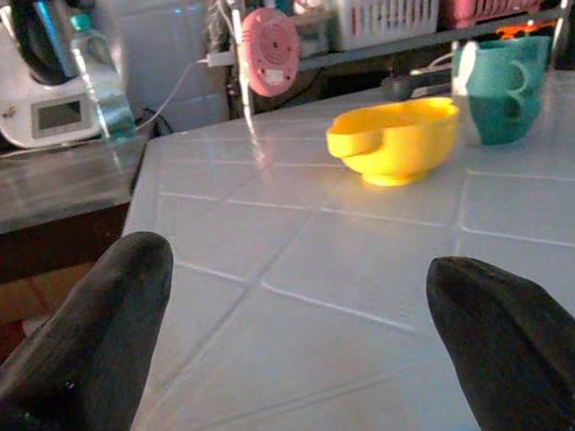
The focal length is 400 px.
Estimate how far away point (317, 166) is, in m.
0.432
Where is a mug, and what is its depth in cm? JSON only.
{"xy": [497, 74], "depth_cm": 35.1}
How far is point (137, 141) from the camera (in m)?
0.758
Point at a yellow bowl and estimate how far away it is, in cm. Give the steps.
Location: (389, 142)
Opposite edges: (331, 154), (456, 135)
Size in the image = sqrt((456 - 331)^2 + (154 - 135)^2) = 126 px
Actual size ≈ 10.3 cm
Distance = focal length * actual size / size in the image = 400 * 10.3 / 126 = 32.7 cm
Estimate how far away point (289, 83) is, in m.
0.754
